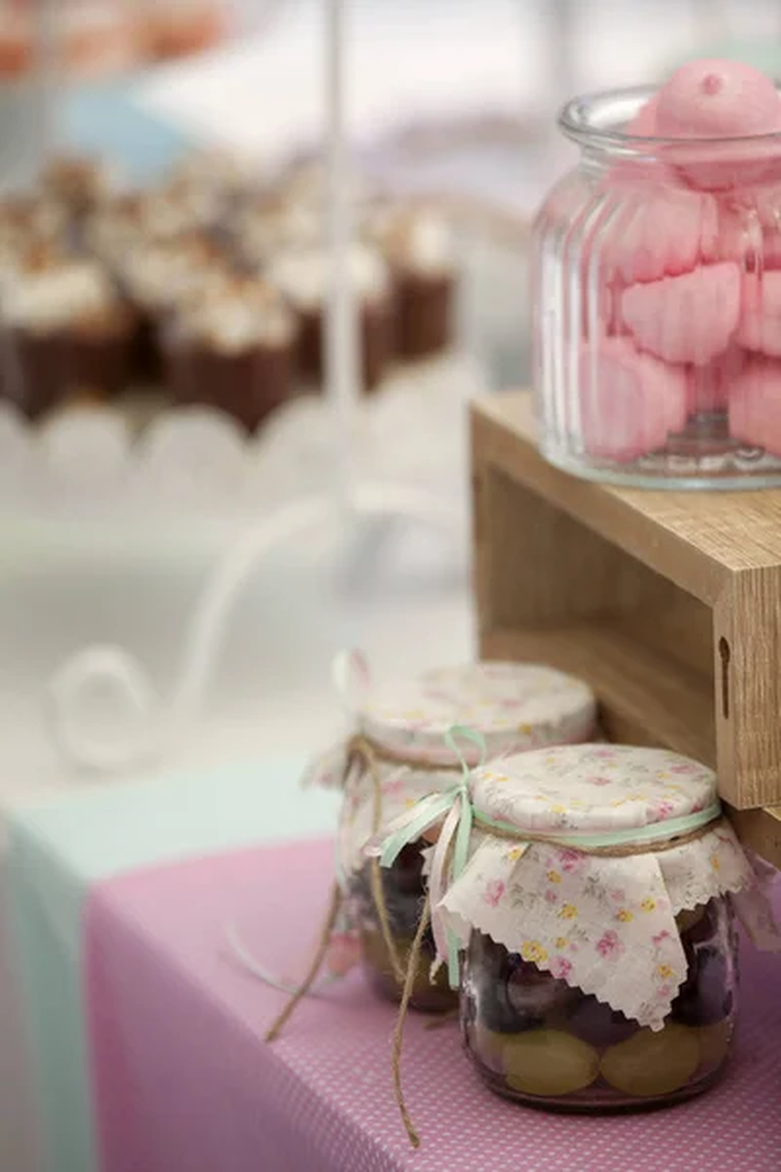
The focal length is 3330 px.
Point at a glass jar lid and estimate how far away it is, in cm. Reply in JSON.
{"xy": [592, 790], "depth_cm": 95.2}
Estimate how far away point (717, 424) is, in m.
0.99
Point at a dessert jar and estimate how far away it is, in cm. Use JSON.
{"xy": [420, 772], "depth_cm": 101.4}
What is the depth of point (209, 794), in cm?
128.4
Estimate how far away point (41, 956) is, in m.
1.22
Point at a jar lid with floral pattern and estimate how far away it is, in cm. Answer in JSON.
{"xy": [461, 702], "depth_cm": 104.7}
